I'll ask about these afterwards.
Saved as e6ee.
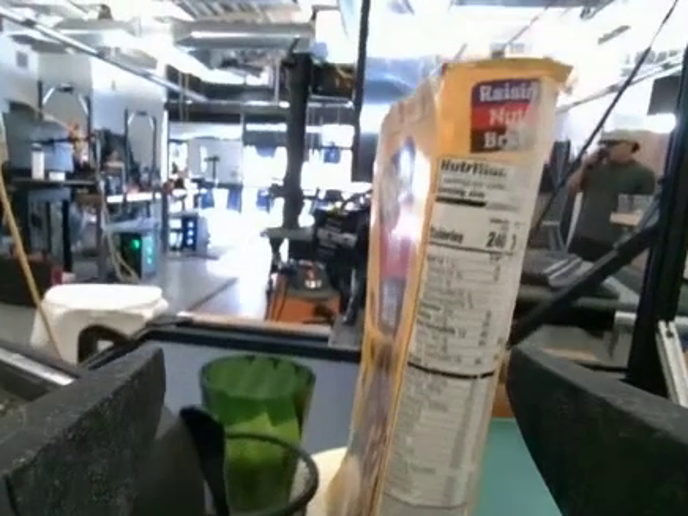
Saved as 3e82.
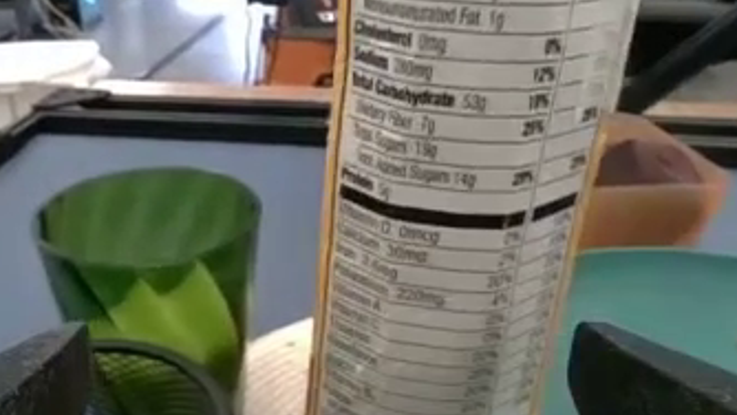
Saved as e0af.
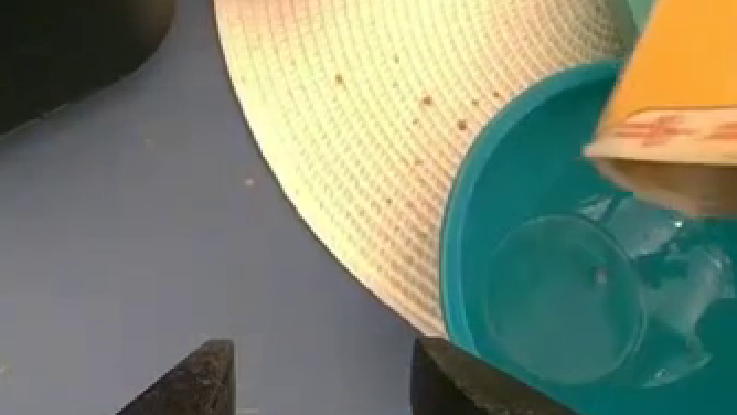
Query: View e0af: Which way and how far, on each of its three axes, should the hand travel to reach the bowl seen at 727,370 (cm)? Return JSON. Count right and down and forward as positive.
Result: {"right_cm": 16.0, "down_cm": 7.9, "forward_cm": 13.6}
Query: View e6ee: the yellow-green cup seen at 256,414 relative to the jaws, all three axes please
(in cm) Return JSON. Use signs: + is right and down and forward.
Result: {"right_cm": -3.8, "down_cm": 15.0, "forward_cm": 21.1}
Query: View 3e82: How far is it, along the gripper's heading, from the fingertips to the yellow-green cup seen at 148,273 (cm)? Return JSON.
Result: {"value_cm": 14.7}
